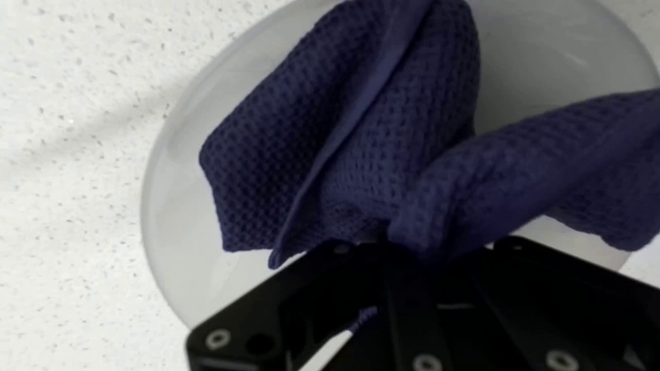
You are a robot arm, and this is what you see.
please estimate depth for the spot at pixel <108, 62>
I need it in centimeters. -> approximately 18.1 centimeters
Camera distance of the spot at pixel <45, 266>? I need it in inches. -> approximately 9.7 inches
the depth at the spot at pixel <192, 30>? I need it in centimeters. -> approximately 17.6 centimeters
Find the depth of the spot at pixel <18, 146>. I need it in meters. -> approximately 0.200 meters
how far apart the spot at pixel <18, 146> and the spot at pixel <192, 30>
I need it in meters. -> approximately 0.115 meters
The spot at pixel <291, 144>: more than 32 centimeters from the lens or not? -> no
